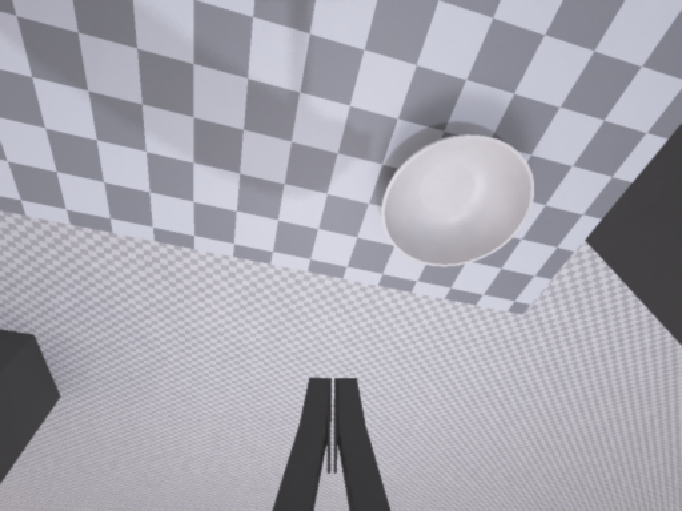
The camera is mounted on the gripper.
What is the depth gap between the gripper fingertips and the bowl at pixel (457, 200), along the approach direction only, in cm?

29.4

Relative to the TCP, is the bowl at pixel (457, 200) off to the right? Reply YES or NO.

YES.

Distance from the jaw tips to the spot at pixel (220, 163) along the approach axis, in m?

0.304

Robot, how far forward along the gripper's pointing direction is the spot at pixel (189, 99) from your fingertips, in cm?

30.5

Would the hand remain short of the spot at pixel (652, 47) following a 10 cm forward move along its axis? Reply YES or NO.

YES.

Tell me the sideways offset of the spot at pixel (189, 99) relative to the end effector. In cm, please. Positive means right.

-14.4

